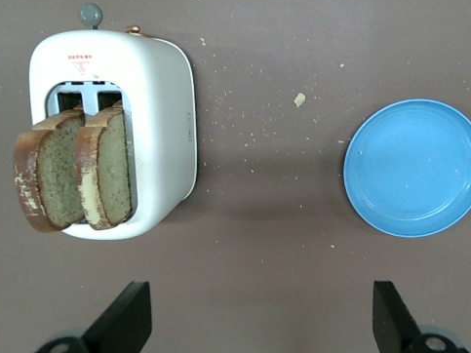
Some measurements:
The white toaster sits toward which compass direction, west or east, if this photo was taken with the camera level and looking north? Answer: west
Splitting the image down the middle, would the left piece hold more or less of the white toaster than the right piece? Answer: more
